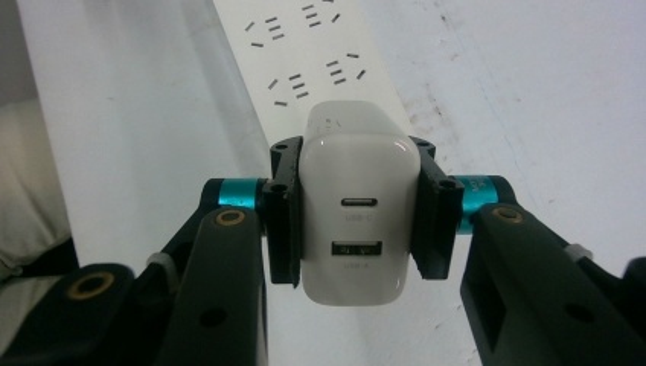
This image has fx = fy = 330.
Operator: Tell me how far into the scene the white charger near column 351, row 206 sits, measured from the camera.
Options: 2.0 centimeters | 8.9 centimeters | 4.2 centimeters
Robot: 8.9 centimeters
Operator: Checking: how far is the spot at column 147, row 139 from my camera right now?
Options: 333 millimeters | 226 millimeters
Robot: 226 millimeters
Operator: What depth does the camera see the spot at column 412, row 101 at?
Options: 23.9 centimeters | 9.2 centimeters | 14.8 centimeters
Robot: 23.9 centimeters
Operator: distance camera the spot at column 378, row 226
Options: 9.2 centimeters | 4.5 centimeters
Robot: 9.2 centimeters
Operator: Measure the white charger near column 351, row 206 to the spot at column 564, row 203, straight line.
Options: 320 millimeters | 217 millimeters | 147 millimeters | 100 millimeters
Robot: 217 millimeters
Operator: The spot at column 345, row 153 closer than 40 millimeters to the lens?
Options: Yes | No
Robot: No
